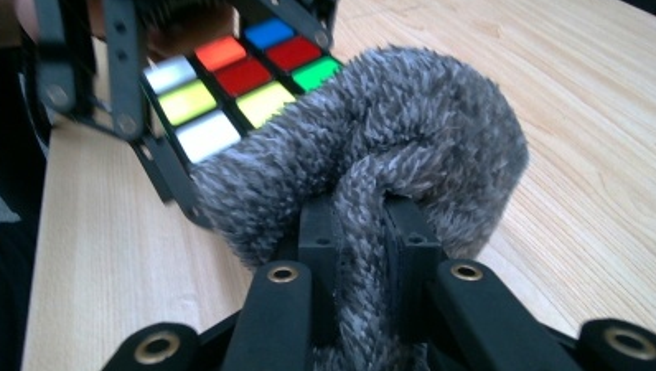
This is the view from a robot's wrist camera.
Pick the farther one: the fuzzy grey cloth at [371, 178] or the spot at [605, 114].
spot at [605, 114]
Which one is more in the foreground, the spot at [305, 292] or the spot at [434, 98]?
spot at [305, 292]
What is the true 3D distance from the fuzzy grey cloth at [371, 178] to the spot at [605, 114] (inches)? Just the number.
11.7
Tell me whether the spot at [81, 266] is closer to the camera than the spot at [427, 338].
no
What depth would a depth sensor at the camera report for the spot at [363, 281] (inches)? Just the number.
3.1
